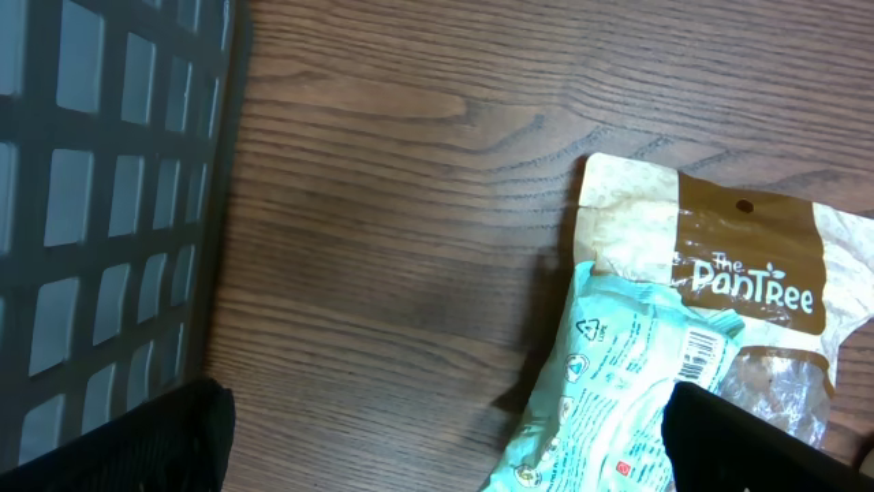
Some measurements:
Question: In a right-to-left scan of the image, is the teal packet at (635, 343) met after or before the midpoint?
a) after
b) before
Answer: b

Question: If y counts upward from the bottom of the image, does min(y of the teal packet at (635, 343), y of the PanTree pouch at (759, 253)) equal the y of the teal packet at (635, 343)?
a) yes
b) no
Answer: a

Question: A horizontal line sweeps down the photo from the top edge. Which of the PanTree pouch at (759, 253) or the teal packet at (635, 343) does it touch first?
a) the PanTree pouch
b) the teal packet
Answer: a

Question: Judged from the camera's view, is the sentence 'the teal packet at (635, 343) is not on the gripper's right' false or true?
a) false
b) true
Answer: a

